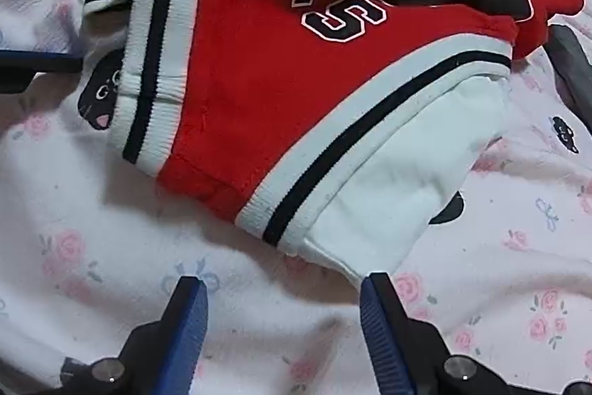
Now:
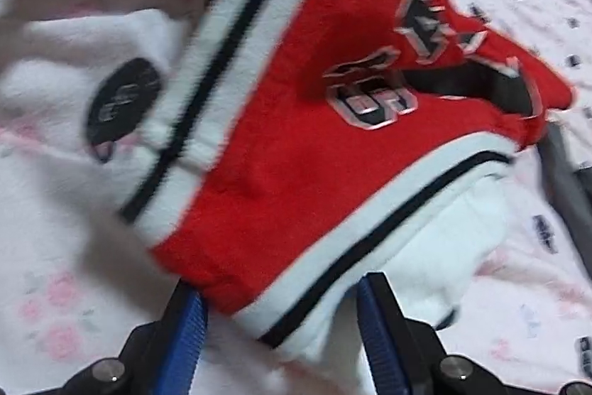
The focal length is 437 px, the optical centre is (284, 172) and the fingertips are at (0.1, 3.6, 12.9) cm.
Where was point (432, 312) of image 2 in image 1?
[428, 203]
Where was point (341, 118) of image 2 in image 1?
[314, 37]
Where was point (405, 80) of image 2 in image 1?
out of view
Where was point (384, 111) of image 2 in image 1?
[357, 25]
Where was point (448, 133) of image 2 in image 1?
[426, 36]
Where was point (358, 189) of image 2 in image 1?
[334, 93]
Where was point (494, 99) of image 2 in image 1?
[480, 6]
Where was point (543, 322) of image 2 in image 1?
[563, 216]
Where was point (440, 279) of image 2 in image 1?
[431, 170]
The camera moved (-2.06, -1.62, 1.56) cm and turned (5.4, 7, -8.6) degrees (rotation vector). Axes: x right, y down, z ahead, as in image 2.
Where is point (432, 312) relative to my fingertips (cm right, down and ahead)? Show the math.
Match in image 1: (428, 203)
Lens distortion: too large to triangulate
Depth ≈ 13.6 cm
Right of the camera ≈ 5.0 cm
Down from the camera ≈ 4.7 cm
From the fingertips = (right, down, depth) - fingertips = (5.0, 4.7, 13.6) - (0.1, 3.6, 12.9) = (4.9, 1.1, 0.7) cm
Would the fingertips close on that exact spot? maybe
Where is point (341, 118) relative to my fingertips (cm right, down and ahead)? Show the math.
Match in image 1: (314, 37)
Lens distortion: small
Corrected for the turn = (314, 37) rotated by (-5.4, -7, 8.6) degrees = (277, 83)
Shift in x = 277 - 341 = -64 px
Pixels from centre = 277 - 284 = -7 px
Depth = (focal length × move right - pixels from centre × move ahead) / shift = (437 × (-2.06) - (-7) × 1.56) / (-64) = (-900.22 - (-10.92)) / (-64) = -889.3 / (-64) = 13.9 cm
Right of the camera = (x - centre x) × depth / focal length = (341 - 284) × 13.9 / 437 = 1.8 cm
Down from the camera = (y - centre y) × depth / focal length = (118 - 172) × 13.9 / 437 = -1.7 cm
From the fingertips = (right, down, depth) - fingertips = (1.8, -1.7, 13.9) - (0.1, 3.6, 12.9) = (1.7, -5.3, 1.0) cm
Would the fingertips close on that exact spot? no
